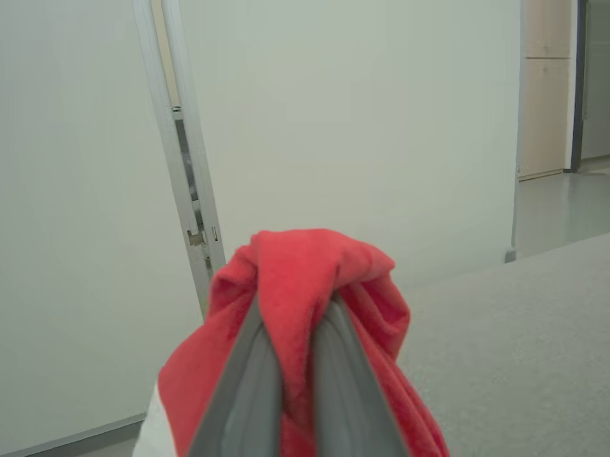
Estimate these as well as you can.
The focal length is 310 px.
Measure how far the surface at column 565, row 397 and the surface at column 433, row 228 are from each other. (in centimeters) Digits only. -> 65.4
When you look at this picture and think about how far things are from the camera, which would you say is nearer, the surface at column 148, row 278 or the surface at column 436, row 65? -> surface at column 148, row 278
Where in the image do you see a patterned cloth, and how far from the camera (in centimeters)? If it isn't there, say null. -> null
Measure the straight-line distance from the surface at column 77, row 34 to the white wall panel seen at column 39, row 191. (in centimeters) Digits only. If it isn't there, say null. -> 31.0
